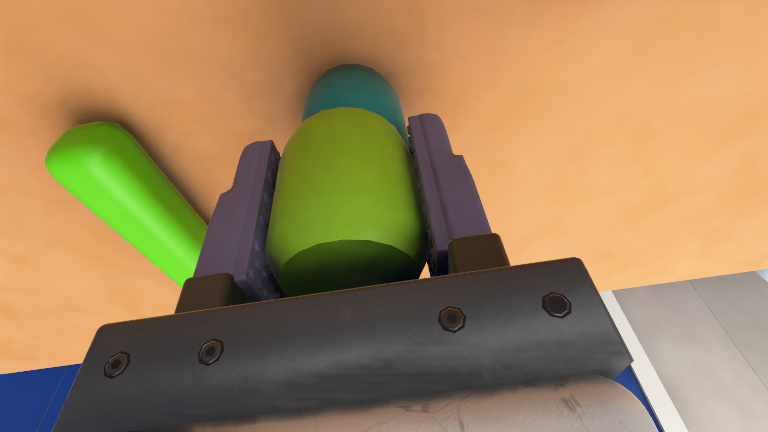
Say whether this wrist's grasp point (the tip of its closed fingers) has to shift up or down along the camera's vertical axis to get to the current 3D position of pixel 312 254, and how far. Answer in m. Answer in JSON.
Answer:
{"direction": "down", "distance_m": 0.025}

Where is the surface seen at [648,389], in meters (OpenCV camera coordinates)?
(0.810, 0.531, 1.108)

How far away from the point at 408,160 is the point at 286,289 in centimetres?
5.0

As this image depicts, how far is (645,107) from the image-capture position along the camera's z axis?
0.179 m

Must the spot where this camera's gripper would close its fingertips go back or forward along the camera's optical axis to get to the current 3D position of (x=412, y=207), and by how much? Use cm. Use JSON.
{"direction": "back", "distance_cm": 3.8}

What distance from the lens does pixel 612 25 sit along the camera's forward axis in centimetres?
14.7

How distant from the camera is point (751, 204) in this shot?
0.811 feet

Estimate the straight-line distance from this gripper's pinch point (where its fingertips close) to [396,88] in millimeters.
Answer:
53

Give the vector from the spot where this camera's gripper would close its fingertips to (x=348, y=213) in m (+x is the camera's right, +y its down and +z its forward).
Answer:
(0.004, 0.016, -0.049)

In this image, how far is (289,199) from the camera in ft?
0.290

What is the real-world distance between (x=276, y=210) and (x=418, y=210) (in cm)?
3.6

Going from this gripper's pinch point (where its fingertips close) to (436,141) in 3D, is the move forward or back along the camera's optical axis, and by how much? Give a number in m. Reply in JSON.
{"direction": "back", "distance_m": 0.027}

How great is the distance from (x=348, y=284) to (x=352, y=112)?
50 millimetres

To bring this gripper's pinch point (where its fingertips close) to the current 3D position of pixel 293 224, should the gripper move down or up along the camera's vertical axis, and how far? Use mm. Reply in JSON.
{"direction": "down", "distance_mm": 18}

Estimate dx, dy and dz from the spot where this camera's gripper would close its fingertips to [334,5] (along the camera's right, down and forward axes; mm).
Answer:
(-7, -61, 3)

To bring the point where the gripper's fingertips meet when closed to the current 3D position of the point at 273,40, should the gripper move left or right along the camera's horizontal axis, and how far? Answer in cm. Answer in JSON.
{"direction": "left", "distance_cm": 3.1}

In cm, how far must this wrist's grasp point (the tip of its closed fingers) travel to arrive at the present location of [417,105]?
5.8

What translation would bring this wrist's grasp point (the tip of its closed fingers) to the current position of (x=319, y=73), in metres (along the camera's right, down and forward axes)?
(-0.016, -0.044, 0.023)

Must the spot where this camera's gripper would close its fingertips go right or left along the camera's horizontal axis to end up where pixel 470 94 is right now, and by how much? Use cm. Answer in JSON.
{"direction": "right", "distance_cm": 5.1}

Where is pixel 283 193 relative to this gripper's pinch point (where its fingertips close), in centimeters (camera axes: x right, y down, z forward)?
(-1.4, 1.1, -3.7)
